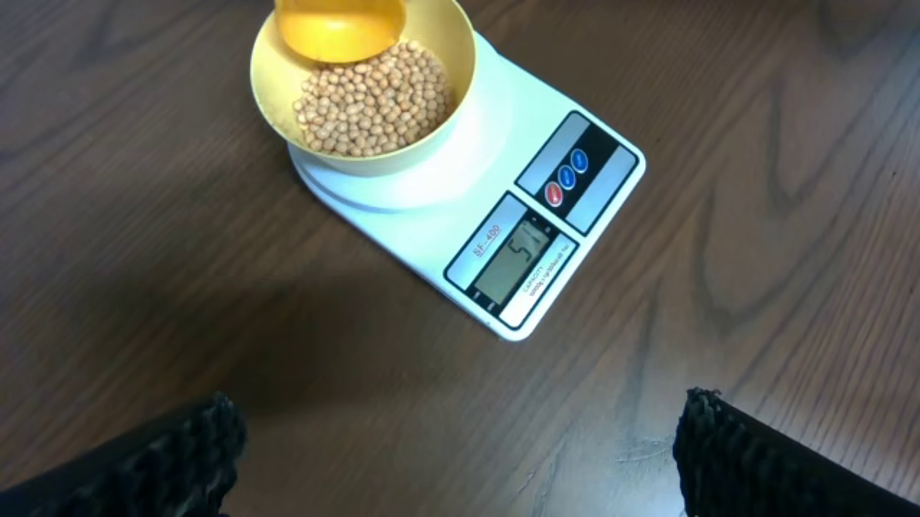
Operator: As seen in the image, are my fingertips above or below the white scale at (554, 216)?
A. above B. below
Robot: B
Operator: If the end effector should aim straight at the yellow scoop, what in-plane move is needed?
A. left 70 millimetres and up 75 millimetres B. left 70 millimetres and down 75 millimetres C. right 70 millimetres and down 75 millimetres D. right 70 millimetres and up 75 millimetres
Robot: A
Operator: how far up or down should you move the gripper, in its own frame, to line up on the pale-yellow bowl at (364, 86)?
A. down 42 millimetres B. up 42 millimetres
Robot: B
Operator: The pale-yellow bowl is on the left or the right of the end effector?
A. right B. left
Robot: B
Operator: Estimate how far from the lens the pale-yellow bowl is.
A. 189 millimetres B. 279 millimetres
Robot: B
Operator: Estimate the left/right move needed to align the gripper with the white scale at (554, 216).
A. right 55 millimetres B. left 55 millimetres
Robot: A
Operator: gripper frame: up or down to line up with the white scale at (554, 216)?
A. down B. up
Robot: A
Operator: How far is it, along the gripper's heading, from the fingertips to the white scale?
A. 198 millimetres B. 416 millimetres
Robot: A
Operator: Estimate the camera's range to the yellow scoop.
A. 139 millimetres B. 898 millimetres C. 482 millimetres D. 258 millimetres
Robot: D
